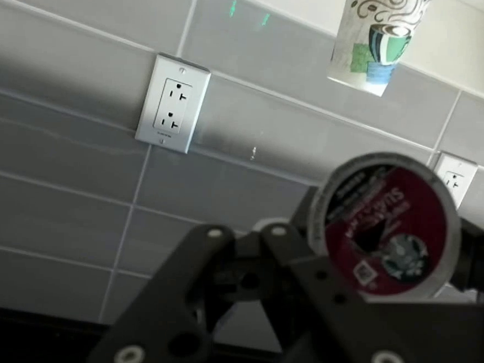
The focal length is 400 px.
is the wall outlet thinner than 5 cm across Answer: nope
What does the wall outlet measure lengthwise? Answer in cm. Answer: 11.6 cm
Which object has the greater depth, the wall outlet or the coffee pod? Answer: the wall outlet
